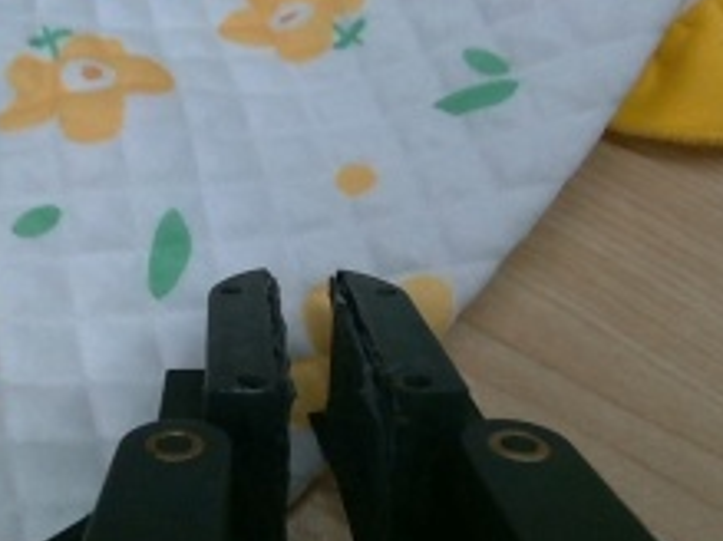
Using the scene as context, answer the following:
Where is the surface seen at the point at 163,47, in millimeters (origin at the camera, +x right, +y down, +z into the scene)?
(-37, -42, 131)

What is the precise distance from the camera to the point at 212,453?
2.54 inches

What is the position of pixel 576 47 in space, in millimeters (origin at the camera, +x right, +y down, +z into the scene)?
(36, -38, 132)

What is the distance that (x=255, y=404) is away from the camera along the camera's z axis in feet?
0.231

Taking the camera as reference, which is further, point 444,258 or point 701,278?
point 701,278

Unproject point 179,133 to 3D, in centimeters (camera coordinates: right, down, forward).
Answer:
(-3.1, -2.3, 12.0)

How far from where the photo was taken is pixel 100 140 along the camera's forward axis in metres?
0.115

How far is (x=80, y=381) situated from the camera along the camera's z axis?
8.4 cm

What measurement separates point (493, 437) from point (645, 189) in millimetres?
87

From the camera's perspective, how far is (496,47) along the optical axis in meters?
0.133

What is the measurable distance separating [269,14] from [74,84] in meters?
0.041

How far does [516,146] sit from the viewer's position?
0.413ft

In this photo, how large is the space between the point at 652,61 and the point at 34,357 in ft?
0.404

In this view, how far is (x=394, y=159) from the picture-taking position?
10.8 centimetres

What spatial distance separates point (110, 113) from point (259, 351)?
63mm

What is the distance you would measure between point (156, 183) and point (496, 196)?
0.052 metres

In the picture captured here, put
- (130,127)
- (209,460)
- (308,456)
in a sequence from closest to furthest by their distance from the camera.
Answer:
(209,460)
(308,456)
(130,127)

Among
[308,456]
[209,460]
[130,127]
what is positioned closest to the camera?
[209,460]

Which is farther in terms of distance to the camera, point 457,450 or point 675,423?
point 675,423

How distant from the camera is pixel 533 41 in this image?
0.437 ft

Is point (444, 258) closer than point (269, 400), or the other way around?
point (269, 400)

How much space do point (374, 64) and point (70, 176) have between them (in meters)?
0.057

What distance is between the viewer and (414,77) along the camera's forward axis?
0.387 ft
